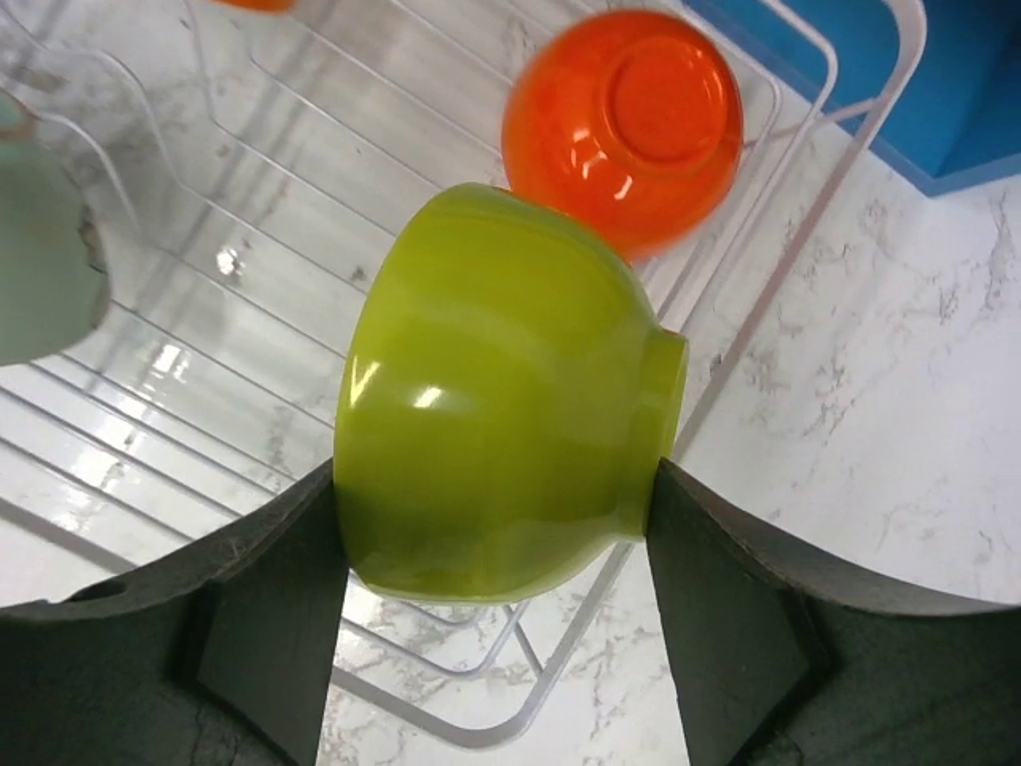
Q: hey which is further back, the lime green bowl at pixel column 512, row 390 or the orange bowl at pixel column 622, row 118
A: orange bowl
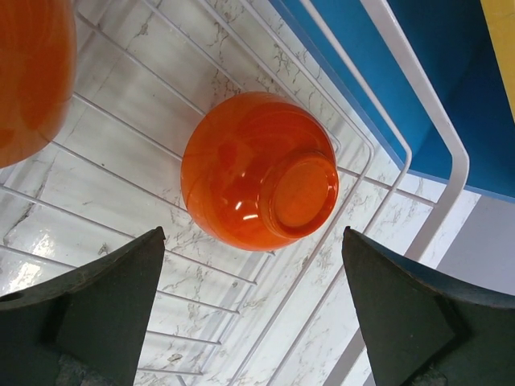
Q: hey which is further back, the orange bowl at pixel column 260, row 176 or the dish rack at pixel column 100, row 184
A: dish rack
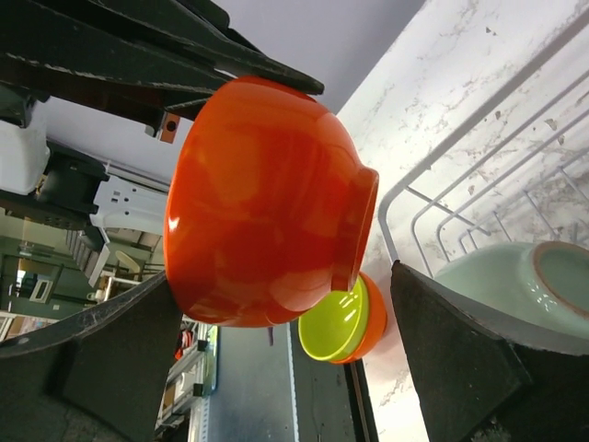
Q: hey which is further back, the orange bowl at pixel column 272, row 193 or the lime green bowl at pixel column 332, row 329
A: lime green bowl
